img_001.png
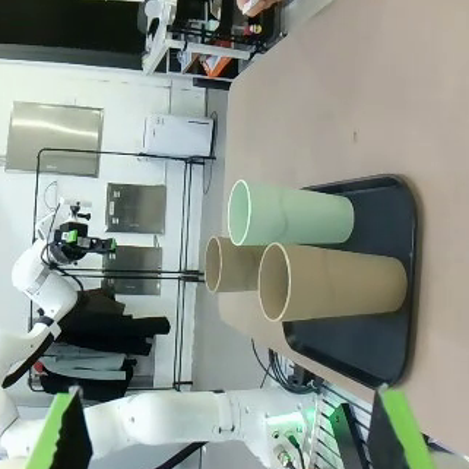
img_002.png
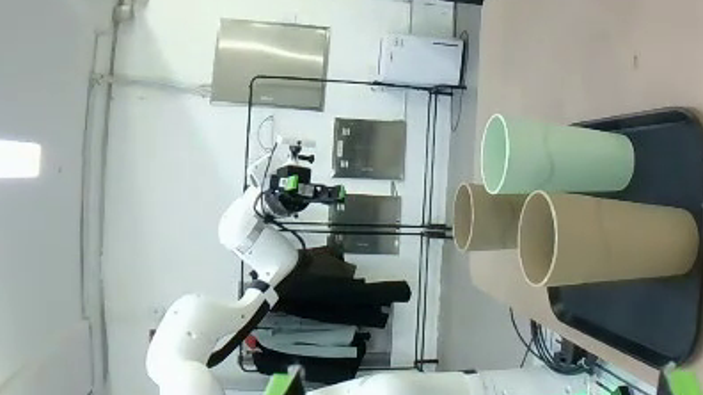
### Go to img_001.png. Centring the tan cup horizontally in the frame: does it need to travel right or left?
left

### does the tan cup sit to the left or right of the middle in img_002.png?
right

